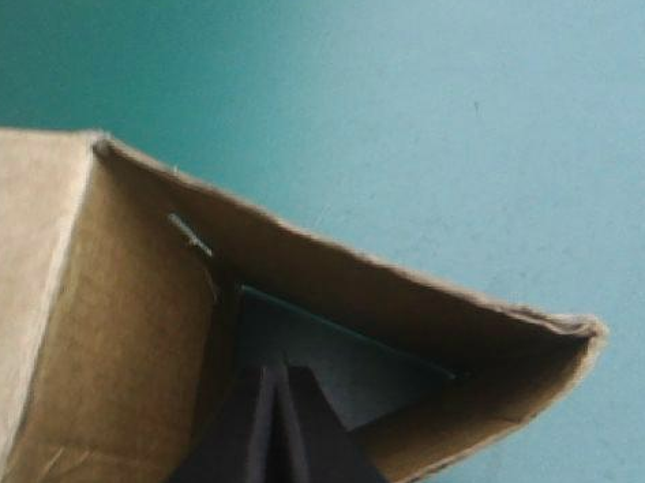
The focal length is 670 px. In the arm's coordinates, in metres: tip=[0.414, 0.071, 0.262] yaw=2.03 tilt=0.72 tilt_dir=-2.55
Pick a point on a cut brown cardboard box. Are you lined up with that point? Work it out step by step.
Cut brown cardboard box: at (36, 284)
Spot straight below the gripper: (312, 457)
Error right in the picture ~ -0.040 m
Error up in the picture ~ 0.020 m
Picture right, in the arm's axes = (cos(yaw), sin(yaw)) = (cos(2.03), sin(2.03)) = (-0.443, 0.896)
Picture up, in the arm's axes = (-sin(yaw), cos(yaw)) = (-0.896, -0.443)
Move = error right * picture right + error up * picture up = -0.040 * (-0.443, 0.896) + 0.020 * (-0.896, -0.443) = (0.000, -0.045) m
New position = tip + move = (0.414, 0.071) + (0.000, -0.045) = (0.414, 0.026) m
Length of the move = sqrt(0.000**2 + (-0.045)**2) = 0.045 m
Lined up (within 0.02 m)? 0.045 >= 0.02, so no
